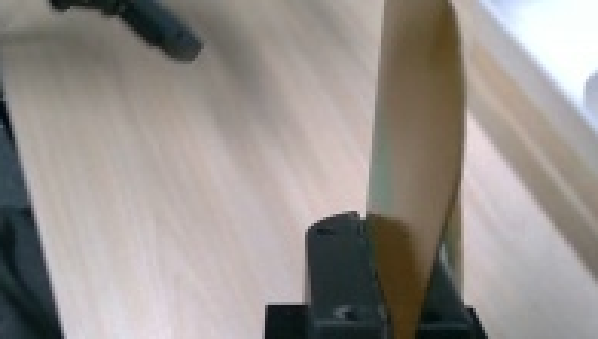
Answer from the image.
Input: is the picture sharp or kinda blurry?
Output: kinda blurry and soft
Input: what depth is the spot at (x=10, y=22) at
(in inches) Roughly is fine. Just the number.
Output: 19
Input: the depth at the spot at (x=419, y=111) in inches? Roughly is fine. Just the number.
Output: 3
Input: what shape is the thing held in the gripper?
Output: it's a thin, flat, upright shape with a slightly curved right edge.
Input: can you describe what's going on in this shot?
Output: a black gripper at the bottom is holding a thin tan, cardboard-like piece upright over a light wood-look surface. a dark, arm-like object pokes in at the top left, and there's something dark past the surface's edge on the left. a bright pale area shows in the top right corner.
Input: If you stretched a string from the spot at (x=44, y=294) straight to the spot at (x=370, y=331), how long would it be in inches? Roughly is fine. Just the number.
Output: 17
